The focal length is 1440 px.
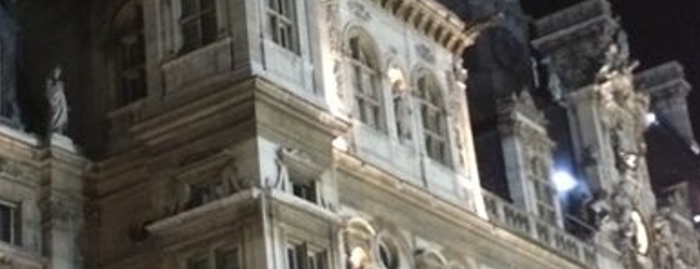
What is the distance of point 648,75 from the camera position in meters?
69.7

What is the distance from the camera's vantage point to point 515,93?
46.6 m

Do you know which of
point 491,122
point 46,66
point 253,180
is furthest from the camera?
point 491,122

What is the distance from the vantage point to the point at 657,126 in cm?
6278

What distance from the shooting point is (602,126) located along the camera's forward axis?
48.7m

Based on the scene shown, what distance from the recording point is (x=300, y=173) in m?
28.7

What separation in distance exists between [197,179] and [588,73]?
24561 millimetres

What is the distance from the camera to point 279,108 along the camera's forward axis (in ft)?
93.4

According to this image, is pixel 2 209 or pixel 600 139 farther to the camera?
pixel 600 139

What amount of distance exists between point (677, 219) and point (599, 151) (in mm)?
5822

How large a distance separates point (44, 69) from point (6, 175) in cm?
464

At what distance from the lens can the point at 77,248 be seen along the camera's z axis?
96.6 ft

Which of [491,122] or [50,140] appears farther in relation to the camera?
[491,122]

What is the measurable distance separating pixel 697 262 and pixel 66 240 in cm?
2957

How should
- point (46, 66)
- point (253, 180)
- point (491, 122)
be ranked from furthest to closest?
1. point (491, 122)
2. point (46, 66)
3. point (253, 180)

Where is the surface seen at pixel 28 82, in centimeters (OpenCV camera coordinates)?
(-706, -115, 3221)

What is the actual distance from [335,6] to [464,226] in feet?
21.5

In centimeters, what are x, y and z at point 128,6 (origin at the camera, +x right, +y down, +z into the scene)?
(-488, -283, 3209)

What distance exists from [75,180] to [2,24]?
173 inches

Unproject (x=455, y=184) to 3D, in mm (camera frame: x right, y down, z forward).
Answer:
(2760, 1312, 37555)

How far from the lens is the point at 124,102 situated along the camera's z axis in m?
31.3

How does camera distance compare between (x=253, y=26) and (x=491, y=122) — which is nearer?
(x=253, y=26)

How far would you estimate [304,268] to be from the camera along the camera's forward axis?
91.3 feet
